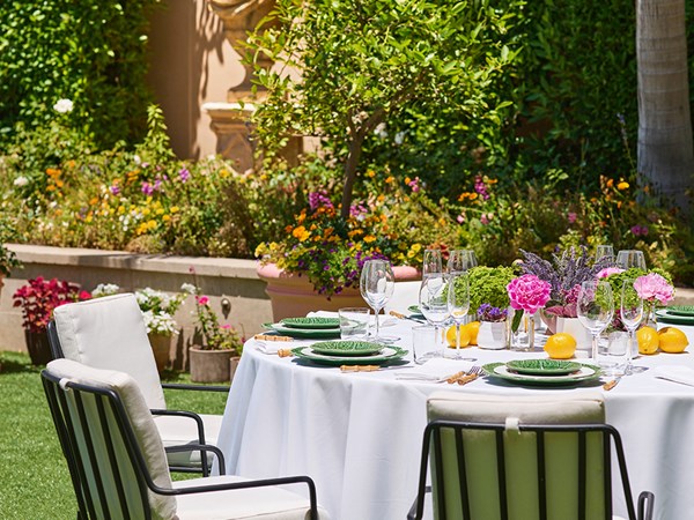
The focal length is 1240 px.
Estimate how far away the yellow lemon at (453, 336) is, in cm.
445.3
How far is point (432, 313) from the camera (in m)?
4.14
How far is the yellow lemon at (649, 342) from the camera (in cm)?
430.5
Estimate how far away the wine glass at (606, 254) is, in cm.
487.5
